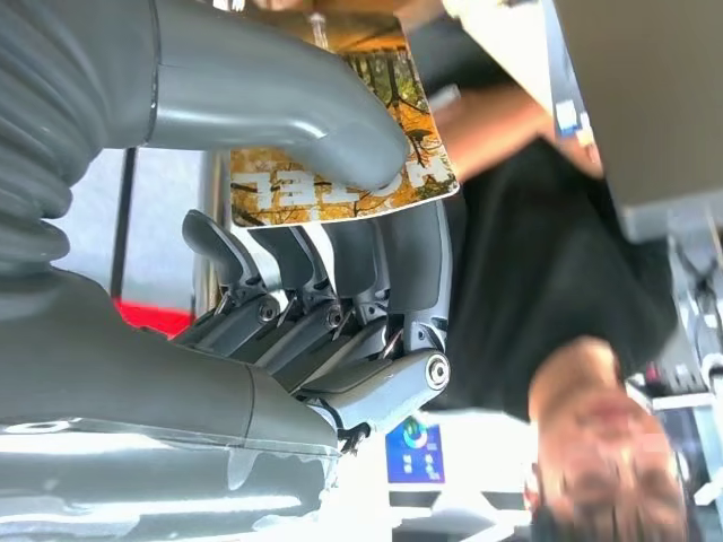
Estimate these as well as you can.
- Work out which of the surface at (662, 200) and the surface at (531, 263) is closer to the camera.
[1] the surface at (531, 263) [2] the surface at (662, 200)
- [2]
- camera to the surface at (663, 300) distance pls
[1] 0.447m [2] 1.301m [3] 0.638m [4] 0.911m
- [3]
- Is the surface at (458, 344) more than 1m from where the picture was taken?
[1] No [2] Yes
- [1]
